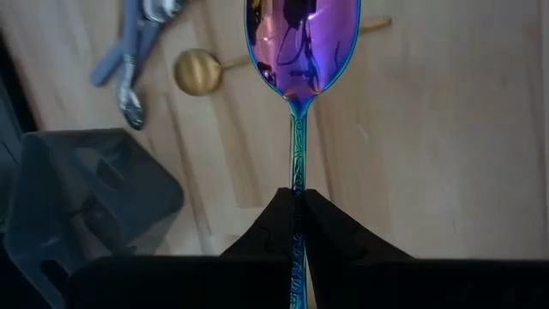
Operator: Could you estimate how far pixel x=401, y=87 is from the camera? Round it.
Robot: about 0.19 metres
Operator: Measure how much further back pixel x=491, y=165 is relative to the purple spoon located at x=299, y=43. Round it.
Robot: about 0.08 metres
Operator: Is it the case that pixel x=166, y=66 lies farther from the camera than pixel x=491, y=188? (Y/N)
Robot: Y
Operator: Please give distance of the purple spoon located at x=299, y=43 from pixel x=401, y=87. Round it.
Robot: about 0.12 metres
Operator: Which is closer: pixel x=268, y=242, pixel x=346, y=73?
Robot: pixel x=268, y=242
